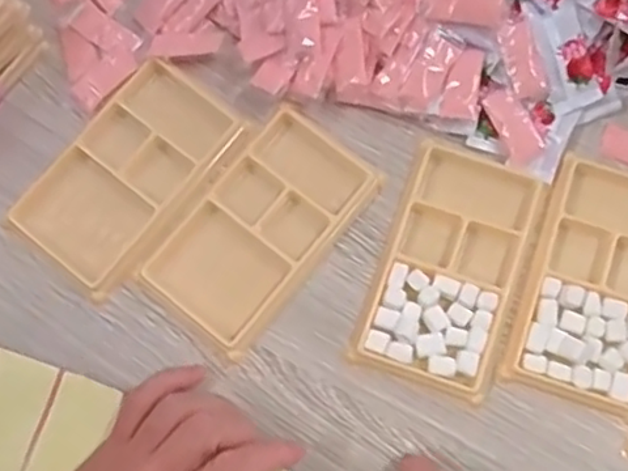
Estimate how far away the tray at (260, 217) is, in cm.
42.3
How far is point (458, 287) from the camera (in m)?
0.410
